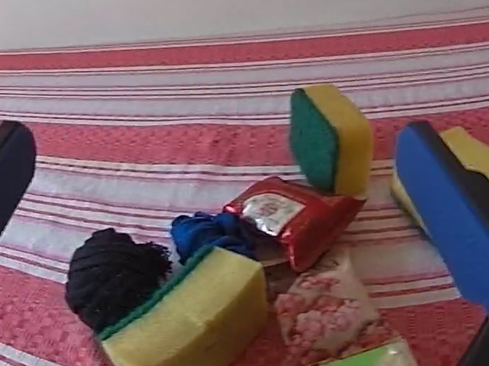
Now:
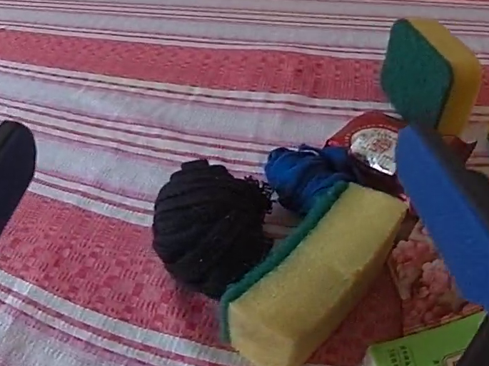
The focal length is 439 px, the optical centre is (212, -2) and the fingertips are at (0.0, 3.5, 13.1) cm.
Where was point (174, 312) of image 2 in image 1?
[91, 355]
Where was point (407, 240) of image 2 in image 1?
[286, 293]
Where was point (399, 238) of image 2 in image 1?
[274, 292]
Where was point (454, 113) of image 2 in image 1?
[349, 172]
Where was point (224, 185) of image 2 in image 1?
[121, 250]
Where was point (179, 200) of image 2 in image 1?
[84, 262]
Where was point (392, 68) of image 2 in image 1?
[294, 133]
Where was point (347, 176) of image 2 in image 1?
[233, 239]
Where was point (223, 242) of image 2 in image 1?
[114, 296]
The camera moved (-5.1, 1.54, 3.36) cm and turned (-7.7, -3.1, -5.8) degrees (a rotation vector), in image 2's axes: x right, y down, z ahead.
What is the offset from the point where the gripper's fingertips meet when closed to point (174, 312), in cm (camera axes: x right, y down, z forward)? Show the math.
In image 1: (91, 355)
Lens distortion: too large to triangulate
Estimated depth ≈ 14.7 cm
Right of the camera ≈ -1.6 cm
Down from the camera ≈ 13.0 cm
From the fingertips = (right, down, depth) − fingertips = (-1.6, 13.0, 14.7) − (0.0, 3.5, 13.1) = (-1.6, 9.5, 1.6) cm
If I closed now, would that point be between the fingertips? no
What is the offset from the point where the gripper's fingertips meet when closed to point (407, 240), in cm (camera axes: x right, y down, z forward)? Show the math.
In image 1: (286, 293)
Lens distortion: too large to triangulate
Estimated depth ≈ 14.9 cm
Right of the camera ≈ 8.1 cm
Down from the camera ≈ 10.1 cm
From the fingertips = (right, down, depth) − fingertips = (8.1, 10.1, 14.9) − (0.0, 3.5, 13.1) = (8.1, 6.6, 1.8) cm
If I closed now, would that point be between the fingertips? no
